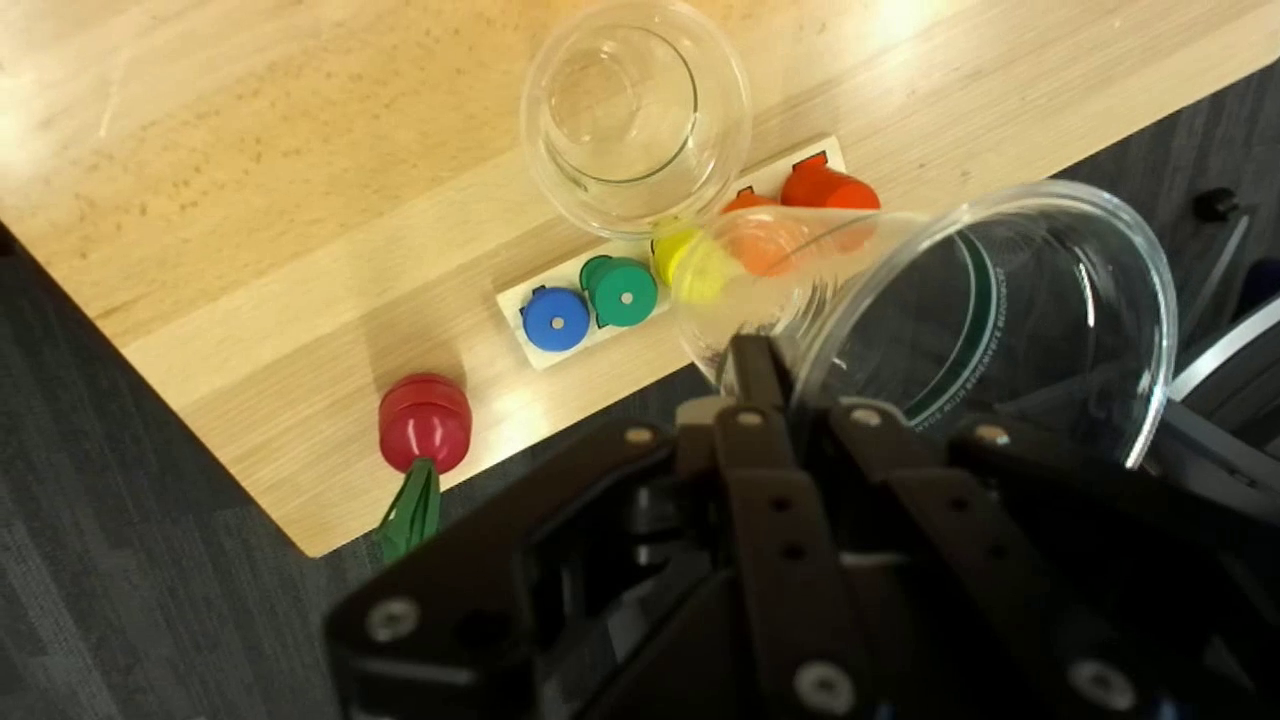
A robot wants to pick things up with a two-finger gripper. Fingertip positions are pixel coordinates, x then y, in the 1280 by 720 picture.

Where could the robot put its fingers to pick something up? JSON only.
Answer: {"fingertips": [[366, 513], [449, 503]]}

